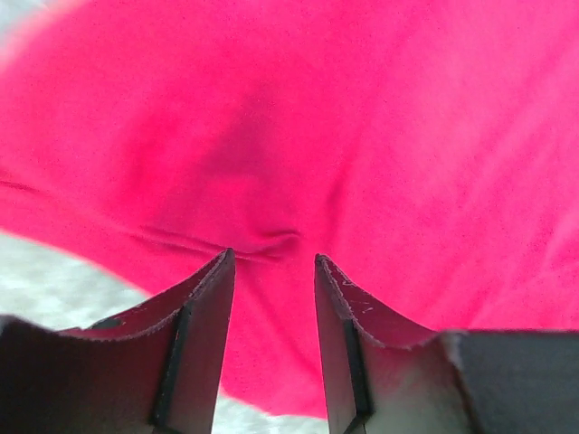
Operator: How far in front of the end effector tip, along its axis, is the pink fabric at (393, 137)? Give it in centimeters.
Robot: 8.2
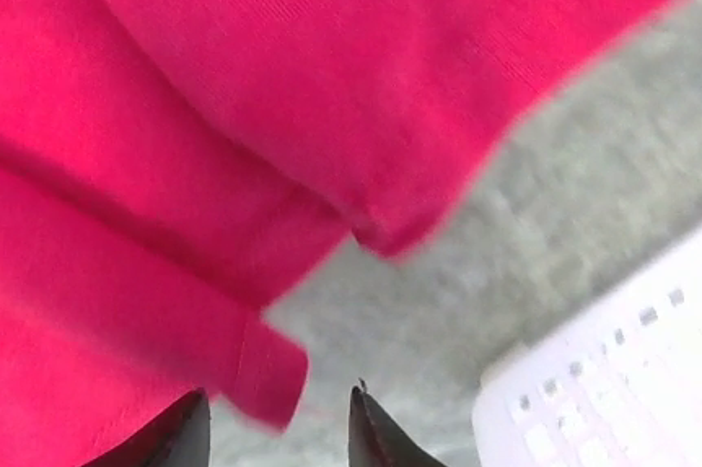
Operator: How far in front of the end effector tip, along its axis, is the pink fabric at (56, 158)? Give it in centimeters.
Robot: 1.3
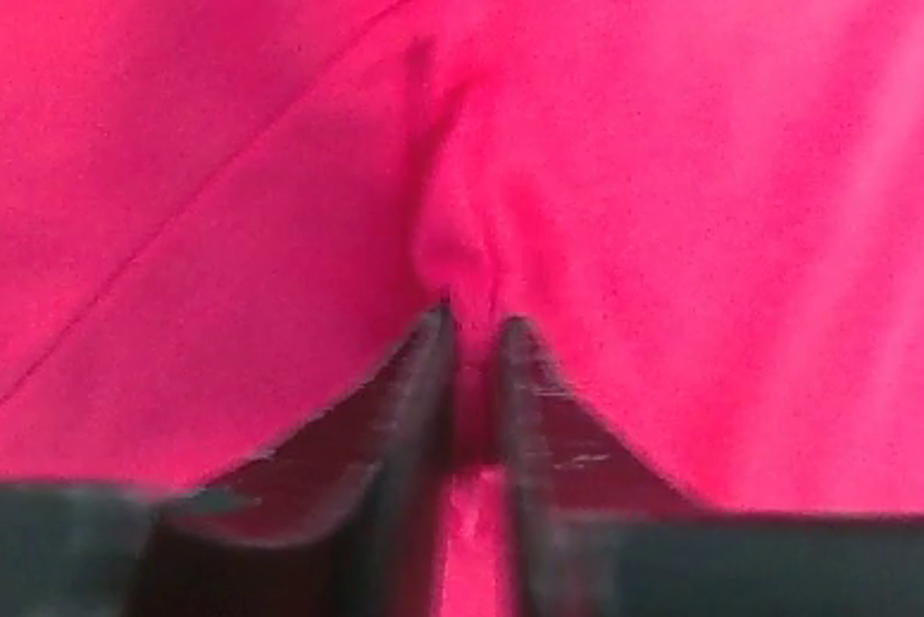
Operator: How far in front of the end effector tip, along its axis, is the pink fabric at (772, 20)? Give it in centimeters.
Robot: 5.4
